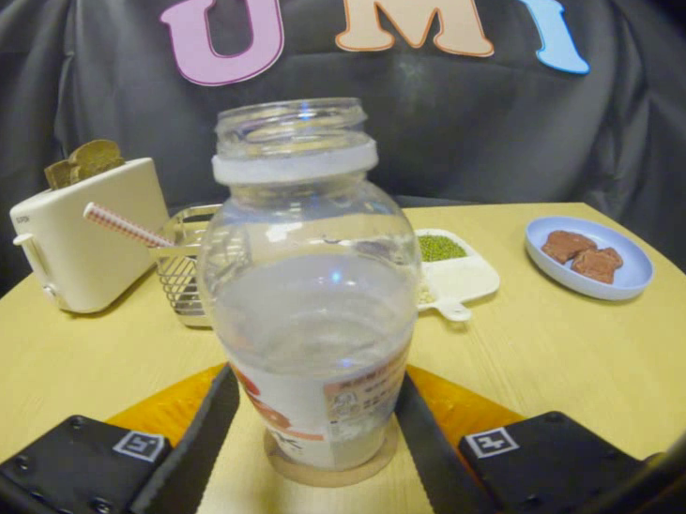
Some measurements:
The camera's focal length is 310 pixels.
Of pixel column 118, row 354 and pixel column 552, row 146, which has the smaller depth? Answer in a sentence.

That's pixel column 118, row 354.

Of pixel column 97, row 73 and pixel column 239, row 250, which has the smaller depth? Answer in a sentence.

That's pixel column 239, row 250.

Can you measure pixel column 552, row 146 to pixel column 428, row 211? Tell me briefly.

Close to 36.9 centimetres.

What distance is pixel column 428, row 211 from the camera at? Answer in a sentence.

The camera is 51.4 centimetres from pixel column 428, row 211.

Camera distance of pixel column 549, row 113? Answer in a sentence.

It's roughly 48.5 centimetres from the lens.

